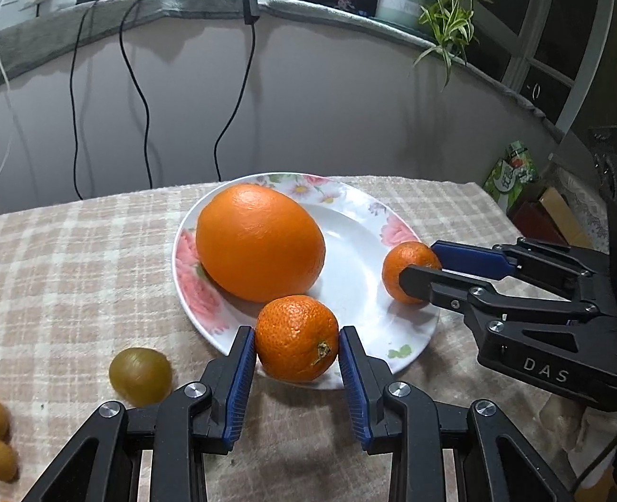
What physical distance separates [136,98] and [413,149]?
0.529 metres

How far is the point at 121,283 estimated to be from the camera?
16.9 centimetres

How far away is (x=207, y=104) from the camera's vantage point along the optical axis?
36.6cm

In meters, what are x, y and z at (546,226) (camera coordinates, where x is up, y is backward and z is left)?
(0.072, -0.601, -0.655)

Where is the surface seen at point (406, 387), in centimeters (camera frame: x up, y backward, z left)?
(-4.0, -7.6, -2.9)

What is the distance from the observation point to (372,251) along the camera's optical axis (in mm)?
225

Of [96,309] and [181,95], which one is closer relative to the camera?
[96,309]

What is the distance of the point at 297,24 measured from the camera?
1.041 feet

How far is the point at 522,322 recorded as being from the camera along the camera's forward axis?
99mm

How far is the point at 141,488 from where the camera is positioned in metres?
0.089

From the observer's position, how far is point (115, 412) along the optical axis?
59 millimetres

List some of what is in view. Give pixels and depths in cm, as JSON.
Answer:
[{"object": "white floral ceramic plate", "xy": [351, 286], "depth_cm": 20.8}, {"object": "small orange mandarin", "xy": [297, 337], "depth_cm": 10.2}, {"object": "large smooth orange", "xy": [259, 241], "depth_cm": 14.2}]

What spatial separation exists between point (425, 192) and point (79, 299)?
1.265ft

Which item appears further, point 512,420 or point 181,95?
point 181,95

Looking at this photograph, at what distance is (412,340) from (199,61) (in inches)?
15.76

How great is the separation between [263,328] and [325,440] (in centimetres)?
8.0

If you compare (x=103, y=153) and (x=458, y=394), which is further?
(x=103, y=153)

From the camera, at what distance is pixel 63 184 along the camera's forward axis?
1.106 ft
